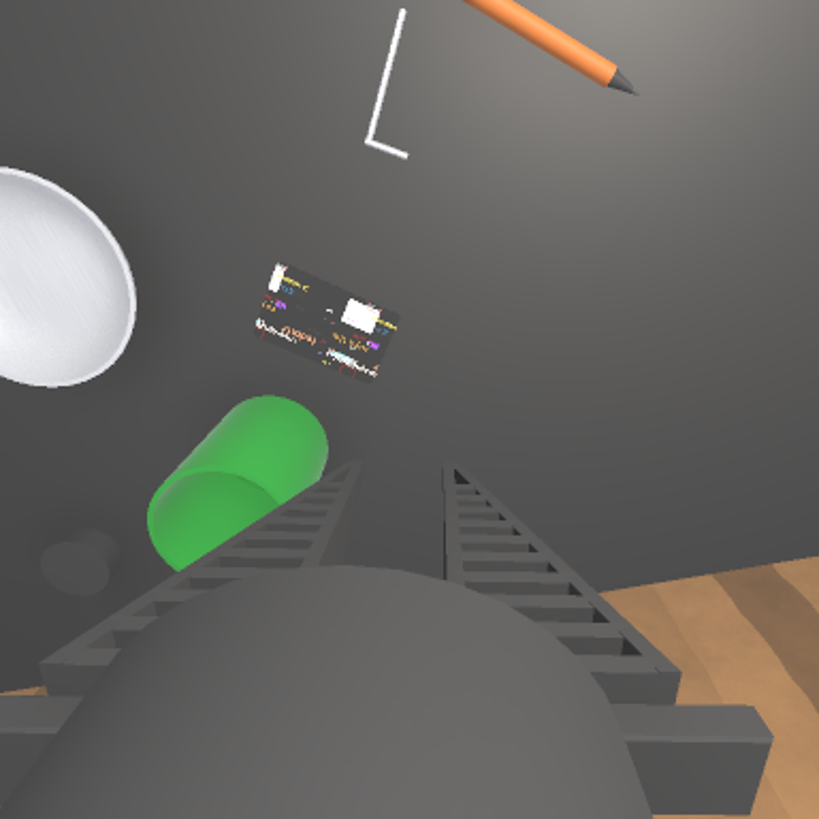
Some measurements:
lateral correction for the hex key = left
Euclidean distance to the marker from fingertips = 26.0 centimetres
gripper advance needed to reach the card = 19.6 centimetres
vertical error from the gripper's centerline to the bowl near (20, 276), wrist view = 4.5 centimetres up
